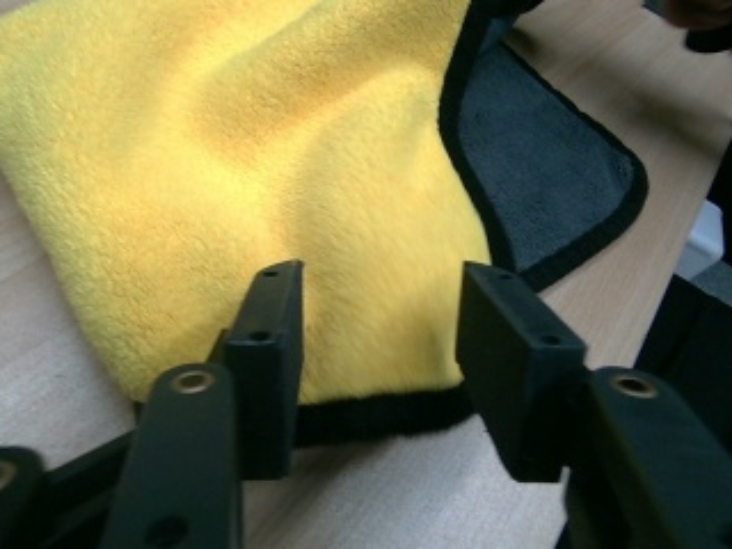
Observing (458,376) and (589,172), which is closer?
(458,376)

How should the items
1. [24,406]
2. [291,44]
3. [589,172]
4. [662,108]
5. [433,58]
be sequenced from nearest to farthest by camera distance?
[24,406]
[291,44]
[433,58]
[589,172]
[662,108]

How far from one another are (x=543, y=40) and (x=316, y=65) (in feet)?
0.687

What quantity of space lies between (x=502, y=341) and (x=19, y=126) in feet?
0.376

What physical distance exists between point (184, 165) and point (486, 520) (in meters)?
0.123

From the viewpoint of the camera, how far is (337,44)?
0.530 ft

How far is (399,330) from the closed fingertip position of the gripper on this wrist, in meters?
0.017

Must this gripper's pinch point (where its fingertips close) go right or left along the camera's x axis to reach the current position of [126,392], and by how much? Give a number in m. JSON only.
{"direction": "left", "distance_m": 0.051}

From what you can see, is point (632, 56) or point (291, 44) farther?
point (632, 56)

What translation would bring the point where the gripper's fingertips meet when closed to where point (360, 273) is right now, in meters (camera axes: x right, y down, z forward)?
(-0.004, -0.008, 0.012)

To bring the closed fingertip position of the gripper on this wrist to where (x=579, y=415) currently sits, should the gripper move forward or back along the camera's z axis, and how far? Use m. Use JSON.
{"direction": "back", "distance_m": 0.041}

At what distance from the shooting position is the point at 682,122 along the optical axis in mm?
309

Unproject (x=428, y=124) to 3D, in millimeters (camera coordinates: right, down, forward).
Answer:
(22, -54, 179)

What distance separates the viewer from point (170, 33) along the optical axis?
0.150m

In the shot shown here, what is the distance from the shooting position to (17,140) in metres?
0.108

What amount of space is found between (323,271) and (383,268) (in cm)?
1.5

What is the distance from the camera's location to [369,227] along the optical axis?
0.134 meters

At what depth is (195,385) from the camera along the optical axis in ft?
0.224

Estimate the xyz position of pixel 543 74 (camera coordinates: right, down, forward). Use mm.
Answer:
(99, -112, 284)

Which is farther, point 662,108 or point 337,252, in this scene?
point 662,108

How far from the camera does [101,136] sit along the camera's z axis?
0.382 ft

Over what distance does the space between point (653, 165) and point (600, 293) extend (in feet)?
0.366

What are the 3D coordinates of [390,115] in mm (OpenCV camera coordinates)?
(8, -53, 166)

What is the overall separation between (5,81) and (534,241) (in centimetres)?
17.5

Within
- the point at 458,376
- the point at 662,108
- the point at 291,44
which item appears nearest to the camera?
the point at 458,376

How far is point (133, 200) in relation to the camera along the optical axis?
0.367 ft

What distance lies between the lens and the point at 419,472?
0.133 m
